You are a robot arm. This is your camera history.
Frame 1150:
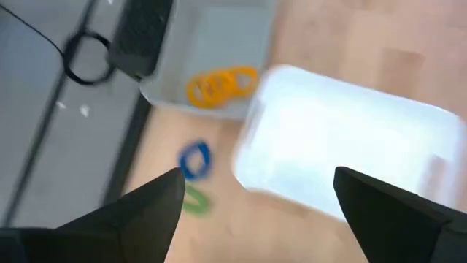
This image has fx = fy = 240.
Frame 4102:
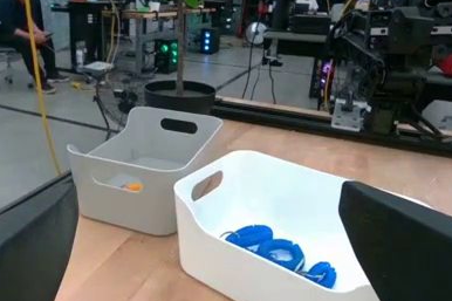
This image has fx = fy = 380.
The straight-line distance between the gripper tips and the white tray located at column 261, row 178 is 10.8 inches.
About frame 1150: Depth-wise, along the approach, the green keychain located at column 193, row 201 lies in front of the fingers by 6.7 inches.
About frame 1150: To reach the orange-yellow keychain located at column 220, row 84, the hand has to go left.
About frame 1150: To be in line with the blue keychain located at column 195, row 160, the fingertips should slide 2.6 inches to the left.
